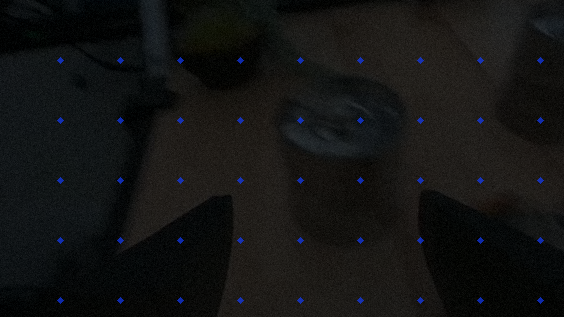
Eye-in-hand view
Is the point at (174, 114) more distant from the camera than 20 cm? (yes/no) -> Yes.
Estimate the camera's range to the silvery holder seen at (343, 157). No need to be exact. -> 21 cm.
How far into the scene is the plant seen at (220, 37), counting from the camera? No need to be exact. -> 36 cm.
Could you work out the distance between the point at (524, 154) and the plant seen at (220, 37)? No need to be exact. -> 28 cm.
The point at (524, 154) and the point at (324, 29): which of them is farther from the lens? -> The point at (324, 29).
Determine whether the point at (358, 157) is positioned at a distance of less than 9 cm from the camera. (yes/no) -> No.
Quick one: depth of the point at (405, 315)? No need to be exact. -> 23 cm.
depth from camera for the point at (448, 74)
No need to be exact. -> 39 cm.
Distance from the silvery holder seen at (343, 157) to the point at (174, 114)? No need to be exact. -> 24 cm.
